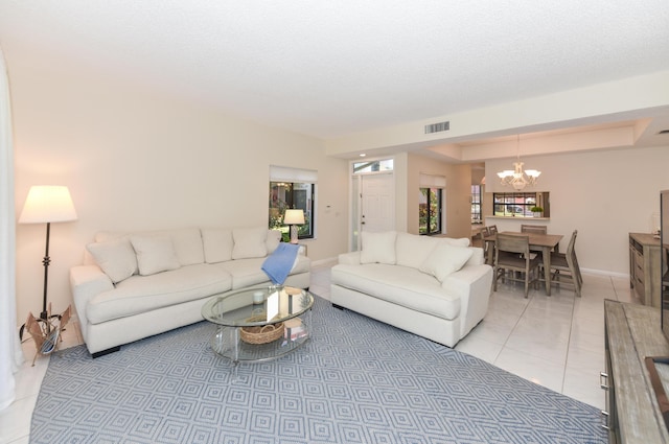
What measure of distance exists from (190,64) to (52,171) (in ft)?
6.28

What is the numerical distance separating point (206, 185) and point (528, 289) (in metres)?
5.04

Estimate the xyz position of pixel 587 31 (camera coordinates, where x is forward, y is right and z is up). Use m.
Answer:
(2.09, 1.89, 1.42)

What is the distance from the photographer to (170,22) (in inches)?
80.7

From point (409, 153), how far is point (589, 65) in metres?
3.16

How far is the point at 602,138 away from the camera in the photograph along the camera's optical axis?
4758mm

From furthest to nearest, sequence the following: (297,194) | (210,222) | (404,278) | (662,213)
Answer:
(297,194)
(210,222)
(404,278)
(662,213)

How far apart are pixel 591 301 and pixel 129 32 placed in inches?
232

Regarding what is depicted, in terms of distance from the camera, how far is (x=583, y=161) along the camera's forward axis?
17.9 feet

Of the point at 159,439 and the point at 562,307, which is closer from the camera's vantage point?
the point at 159,439

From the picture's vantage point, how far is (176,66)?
2.71 metres

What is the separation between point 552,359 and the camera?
7.81 feet

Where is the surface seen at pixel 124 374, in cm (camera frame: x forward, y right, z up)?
(216, -162, -118)

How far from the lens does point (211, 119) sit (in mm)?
4148

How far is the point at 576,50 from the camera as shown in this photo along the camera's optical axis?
7.69 ft

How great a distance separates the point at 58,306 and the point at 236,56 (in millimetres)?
3274

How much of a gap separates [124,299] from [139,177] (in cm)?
178

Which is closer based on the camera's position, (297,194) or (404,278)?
(404,278)

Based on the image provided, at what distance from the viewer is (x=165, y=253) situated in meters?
3.21

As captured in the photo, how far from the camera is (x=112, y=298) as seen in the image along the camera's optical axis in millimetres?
2404

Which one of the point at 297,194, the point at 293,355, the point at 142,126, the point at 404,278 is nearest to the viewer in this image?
the point at 293,355

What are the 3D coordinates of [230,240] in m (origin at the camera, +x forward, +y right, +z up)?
(3.99, -1.49, -0.27)

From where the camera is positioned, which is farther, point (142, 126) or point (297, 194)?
point (297, 194)
